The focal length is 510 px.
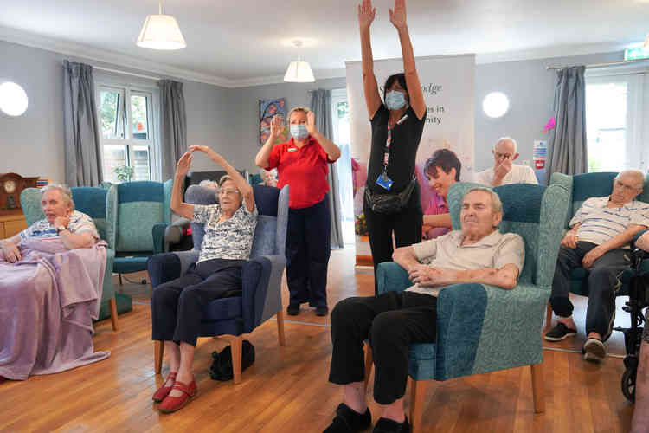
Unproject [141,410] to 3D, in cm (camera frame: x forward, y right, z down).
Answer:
(223, -81, 86)

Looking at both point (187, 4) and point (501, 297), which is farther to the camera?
point (187, 4)

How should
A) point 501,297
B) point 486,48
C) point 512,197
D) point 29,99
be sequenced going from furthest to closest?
1. point 486,48
2. point 29,99
3. point 512,197
4. point 501,297

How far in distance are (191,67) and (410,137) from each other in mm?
5151

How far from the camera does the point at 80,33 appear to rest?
16.2ft

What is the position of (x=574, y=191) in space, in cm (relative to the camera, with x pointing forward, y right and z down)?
(361, 179, -18)

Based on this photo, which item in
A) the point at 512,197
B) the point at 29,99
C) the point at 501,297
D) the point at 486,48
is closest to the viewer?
the point at 501,297

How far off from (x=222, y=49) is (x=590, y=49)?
431 centimetres

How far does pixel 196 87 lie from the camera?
24.4ft

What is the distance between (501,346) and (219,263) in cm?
148

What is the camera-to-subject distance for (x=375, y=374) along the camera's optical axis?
6.01 feet

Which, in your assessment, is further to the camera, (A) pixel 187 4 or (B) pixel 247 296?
(A) pixel 187 4

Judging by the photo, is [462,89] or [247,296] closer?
[247,296]

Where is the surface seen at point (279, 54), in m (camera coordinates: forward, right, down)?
(6.13, -0.55, -1.97)

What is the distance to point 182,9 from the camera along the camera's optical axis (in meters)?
4.23

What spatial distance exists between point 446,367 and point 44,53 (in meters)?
5.23

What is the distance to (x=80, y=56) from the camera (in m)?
5.58

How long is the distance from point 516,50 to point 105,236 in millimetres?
5216

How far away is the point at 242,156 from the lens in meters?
8.20

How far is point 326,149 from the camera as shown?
334 cm

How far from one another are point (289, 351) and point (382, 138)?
4.41 feet

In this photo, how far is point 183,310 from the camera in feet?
7.72

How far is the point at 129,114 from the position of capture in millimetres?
6504
